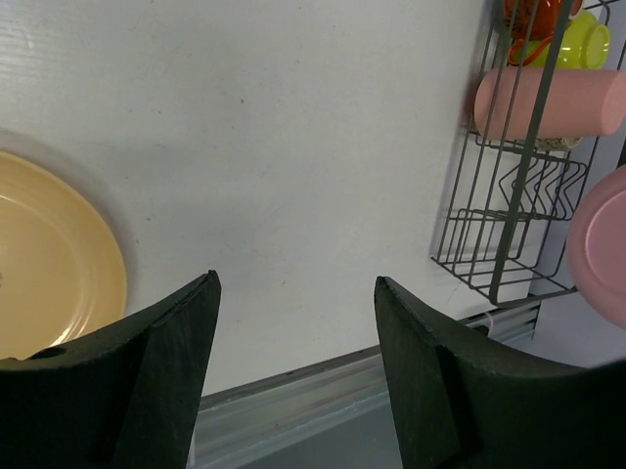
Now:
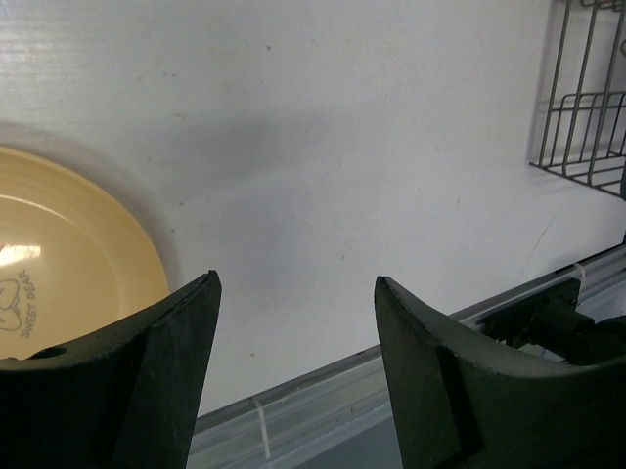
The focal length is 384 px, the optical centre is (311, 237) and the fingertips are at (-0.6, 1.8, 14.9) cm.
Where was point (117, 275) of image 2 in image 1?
[82, 276]
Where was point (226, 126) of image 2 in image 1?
[198, 159]
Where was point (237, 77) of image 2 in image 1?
[213, 121]
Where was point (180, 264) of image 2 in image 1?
[139, 272]
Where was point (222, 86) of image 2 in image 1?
[199, 126]
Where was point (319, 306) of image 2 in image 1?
[258, 324]
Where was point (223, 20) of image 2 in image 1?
[207, 74]
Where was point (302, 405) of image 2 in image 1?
[231, 417]
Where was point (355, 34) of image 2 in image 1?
[314, 100]
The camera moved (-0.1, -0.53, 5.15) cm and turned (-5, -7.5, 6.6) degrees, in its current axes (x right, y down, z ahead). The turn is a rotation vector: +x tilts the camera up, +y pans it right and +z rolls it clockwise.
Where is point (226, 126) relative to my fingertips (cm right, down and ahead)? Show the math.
Same point in image 1: (198, 159)
Lens distortion: small
Without the rotation = (198, 159) rotated by (5, 7.5, -6.6) degrees = (239, 137)
Shift in x = 239 - 226 = 13 px
Pixels from centre = 239 - 311 = -72 px
Depth = (focal length * move right - pixels from centre * move ahead) / shift = (384 * (-0.1) - (-72) * 5.15) / 13 = (-38.4 - (-370.8)) / 13 = 332.4 / 13 = 25.6 cm
Right of the camera = (x - centre x) * depth / focal length = (226 - 311) * 25.6 / 384 = -5.7 cm
Down from the camera = (y - centre y) * depth / focal length = (126 - 237) * 25.6 / 384 = -7.4 cm
From the fingertips = (right, down, depth) - fingertips = (-5.7, -7.4, 25.6) - (-0.6, 1.8, 14.9) = (-5.1, -9.2, 10.7) cm
Between the fingers? no
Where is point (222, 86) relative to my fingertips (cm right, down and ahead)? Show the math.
Same point in image 1: (199, 126)
Lens distortion: small
Without the rotation = (199, 126) rotated by (5, 7.5, -6.6) degrees = (236, 104)
Shift in y = 104 - 86 = 18 px
Pixels from centre = 104 - 237 = -133 px
Depth = (focal length * move down - pixels from centre * move ahead) / shift = (384 * (-0.53) - (-133) * 5.15) / 18 = (-203.52 - (-684.95)) / 18 = 481.43 / 18 = 26.7 cm
Right of the camera = (x - centre x) * depth / focal length = (222 - 311) * 26.7 / 384 = -6.2 cm
Down from the camera = (y - centre y) * depth / focal length = (86 - 237) * 26.7 / 384 = -10.5 cm
From the fingertips = (right, down, depth) - fingertips = (-6.2, -10.5, 26.7) - (-0.6, 1.8, 14.9) = (-5.6, -12.3, 11.8) cm
Between the fingers? no
